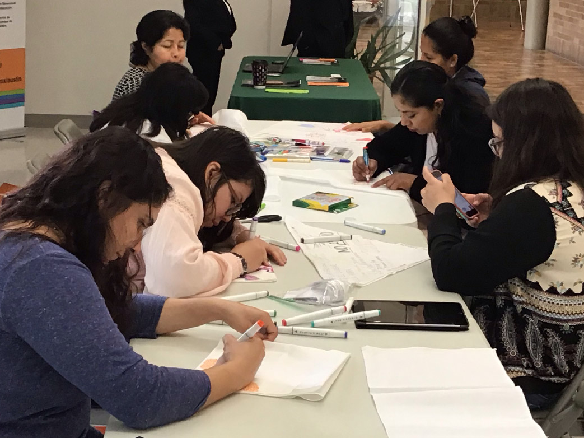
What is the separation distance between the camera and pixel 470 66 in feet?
11.0

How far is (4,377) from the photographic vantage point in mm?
1080

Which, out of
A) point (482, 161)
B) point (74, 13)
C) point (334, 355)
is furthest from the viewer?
point (74, 13)

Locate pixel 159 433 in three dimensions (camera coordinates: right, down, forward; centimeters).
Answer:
(-20, 33, 111)

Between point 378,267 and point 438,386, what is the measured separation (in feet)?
1.93

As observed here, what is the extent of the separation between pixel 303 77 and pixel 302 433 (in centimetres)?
344

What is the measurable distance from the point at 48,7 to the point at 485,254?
5.19m

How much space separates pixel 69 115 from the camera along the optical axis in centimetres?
614

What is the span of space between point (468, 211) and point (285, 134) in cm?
138

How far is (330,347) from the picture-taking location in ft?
4.64

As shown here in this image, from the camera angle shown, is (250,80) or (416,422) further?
(250,80)

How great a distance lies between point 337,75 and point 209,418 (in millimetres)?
3432

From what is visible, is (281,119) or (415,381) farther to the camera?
(281,119)

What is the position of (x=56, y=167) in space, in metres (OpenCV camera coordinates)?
(-0.36, -0.08, 1.11)

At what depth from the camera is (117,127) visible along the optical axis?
1.19 meters

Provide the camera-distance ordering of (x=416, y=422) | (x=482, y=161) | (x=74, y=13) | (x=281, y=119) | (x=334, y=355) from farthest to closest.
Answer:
(x=74, y=13) → (x=281, y=119) → (x=482, y=161) → (x=334, y=355) → (x=416, y=422)

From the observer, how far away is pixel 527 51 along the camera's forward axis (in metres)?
11.2

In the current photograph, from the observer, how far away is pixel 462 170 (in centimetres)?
271

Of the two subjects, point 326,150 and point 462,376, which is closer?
point 462,376

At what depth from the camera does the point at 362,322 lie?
1.50 meters

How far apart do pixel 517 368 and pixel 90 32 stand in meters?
5.12

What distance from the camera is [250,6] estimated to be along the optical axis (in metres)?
6.03

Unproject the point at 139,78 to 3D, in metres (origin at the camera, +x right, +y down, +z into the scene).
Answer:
(-0.77, -0.71, 3.71)
